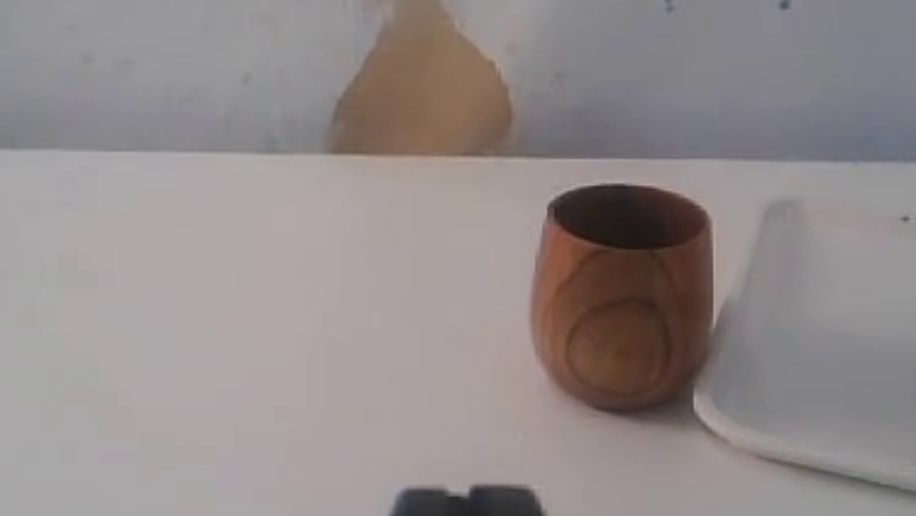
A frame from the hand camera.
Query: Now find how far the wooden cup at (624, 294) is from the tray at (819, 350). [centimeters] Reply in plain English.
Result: The distance separating the tray at (819, 350) and the wooden cup at (624, 294) is roughly 10.7 cm.
